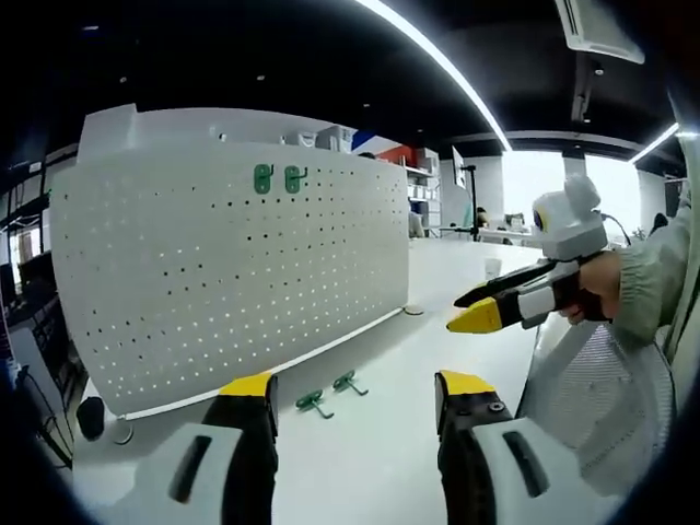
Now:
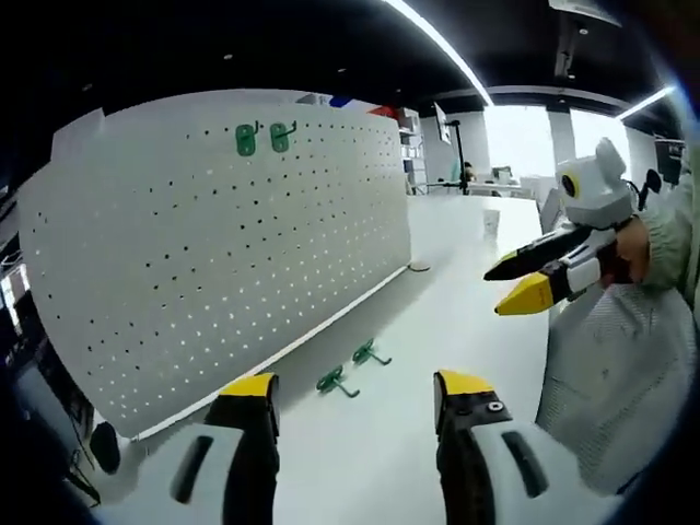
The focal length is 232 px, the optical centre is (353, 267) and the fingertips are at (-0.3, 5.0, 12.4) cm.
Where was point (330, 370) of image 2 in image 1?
[310, 392]
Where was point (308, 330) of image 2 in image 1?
[299, 355]
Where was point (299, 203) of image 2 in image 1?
[305, 240]
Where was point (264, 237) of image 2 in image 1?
[270, 267]
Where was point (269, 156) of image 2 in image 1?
[282, 196]
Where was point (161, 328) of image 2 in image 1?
[168, 329]
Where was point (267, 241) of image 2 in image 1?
[272, 270]
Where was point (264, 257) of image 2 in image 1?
[267, 284]
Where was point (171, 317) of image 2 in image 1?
[178, 321]
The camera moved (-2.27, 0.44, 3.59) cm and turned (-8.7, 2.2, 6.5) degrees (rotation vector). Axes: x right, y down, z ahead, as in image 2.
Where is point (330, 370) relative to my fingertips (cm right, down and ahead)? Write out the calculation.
Match in image 1: (310, 392)
Lens distortion: too large to triangulate
Depth ~ 29.7 cm
Right of the camera ~ -3.2 cm
Down from the camera ~ 14.2 cm
From the fingertips = (right, down, depth) - fingertips = (-3.2, 14.2, 29.7) - (-0.3, 5.0, 12.4) = (-2.9, 9.2, 17.3) cm
If I closed now, would that point be between the fingertips? no
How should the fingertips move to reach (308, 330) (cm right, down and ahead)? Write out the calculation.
Match in image 1: (299, 355)
Lens distortion: small
Without the rotation = (299, 355) rotated by (8.7, -2.2, -6.5) degrees = (300, 323)
Shift in x = 300 - 308 = -8 px, too small to triangulate
Depth ~ 37.1 cm
Right of the camera ~ -7.5 cm
Down from the camera ~ 10.6 cm
From the fingertips = (right, down, depth) - fingertips = (-7.5, 10.6, 37.1) - (-0.3, 5.0, 12.4) = (-7.2, 5.6, 24.7) cm
If I closed now, would that point be between the fingertips? no
